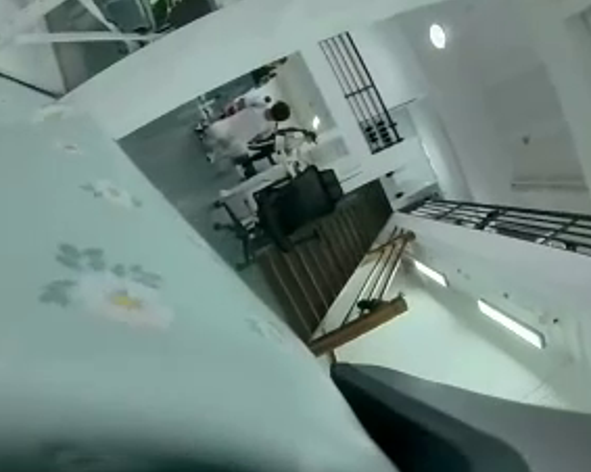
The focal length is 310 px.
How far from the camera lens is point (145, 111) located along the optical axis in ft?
4.251

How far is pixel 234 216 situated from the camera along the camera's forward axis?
2.868 m

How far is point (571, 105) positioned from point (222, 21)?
6.288 ft

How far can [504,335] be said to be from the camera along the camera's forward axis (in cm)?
356.6

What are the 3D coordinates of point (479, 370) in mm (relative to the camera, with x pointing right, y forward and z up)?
(2190, 3333, -1674)

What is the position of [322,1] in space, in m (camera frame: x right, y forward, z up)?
(0.096, 1.107, 0.968)

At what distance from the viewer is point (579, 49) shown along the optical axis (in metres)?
1.172

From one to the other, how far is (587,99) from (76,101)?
2.545 metres

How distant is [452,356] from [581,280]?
2149mm

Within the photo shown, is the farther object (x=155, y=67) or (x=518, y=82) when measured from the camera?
(x=518, y=82)

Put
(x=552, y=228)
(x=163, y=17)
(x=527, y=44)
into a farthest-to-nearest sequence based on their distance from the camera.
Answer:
(x=527, y=44) > (x=552, y=228) > (x=163, y=17)

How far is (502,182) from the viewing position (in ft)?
22.167

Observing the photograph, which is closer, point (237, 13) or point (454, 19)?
point (237, 13)

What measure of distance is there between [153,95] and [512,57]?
650.6cm

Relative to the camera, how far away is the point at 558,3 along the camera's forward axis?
1.118 meters

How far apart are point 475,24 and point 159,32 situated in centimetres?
668.4

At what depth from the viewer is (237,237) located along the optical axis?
9.475 feet

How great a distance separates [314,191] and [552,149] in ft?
17.742

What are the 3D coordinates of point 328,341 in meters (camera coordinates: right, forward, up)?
(0.353, 3.369, -1.157)

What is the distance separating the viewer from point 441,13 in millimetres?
5591

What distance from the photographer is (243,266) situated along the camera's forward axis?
2681mm

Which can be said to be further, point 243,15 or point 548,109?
point 548,109

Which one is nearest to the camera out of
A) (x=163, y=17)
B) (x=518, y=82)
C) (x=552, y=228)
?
(x=163, y=17)
